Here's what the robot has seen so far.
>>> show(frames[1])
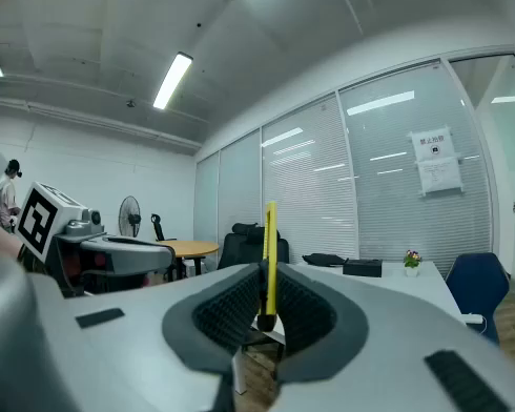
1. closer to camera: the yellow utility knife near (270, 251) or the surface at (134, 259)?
That would be the yellow utility knife near (270, 251).
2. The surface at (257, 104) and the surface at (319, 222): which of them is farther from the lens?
The surface at (257, 104).
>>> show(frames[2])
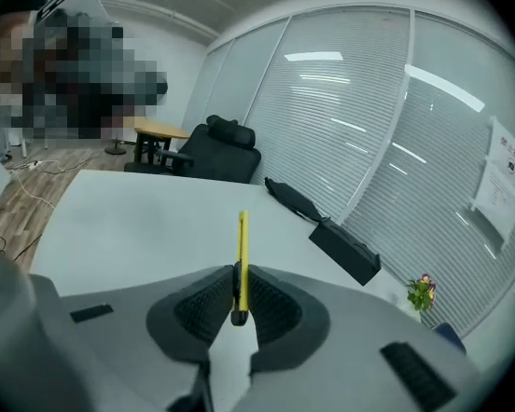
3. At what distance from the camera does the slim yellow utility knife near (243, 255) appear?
Close to 0.4 feet.
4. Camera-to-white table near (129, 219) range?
Roughly 0.7 feet from the viewpoint.
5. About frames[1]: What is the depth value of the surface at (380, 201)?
Roughly 3.3 feet from the viewpoint.
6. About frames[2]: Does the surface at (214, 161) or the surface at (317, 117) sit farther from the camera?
The surface at (214, 161) sits farther back.
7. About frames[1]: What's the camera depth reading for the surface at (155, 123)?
Its depth is about 9.4 feet.
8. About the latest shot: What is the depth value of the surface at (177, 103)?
Looks like 7.1 feet.
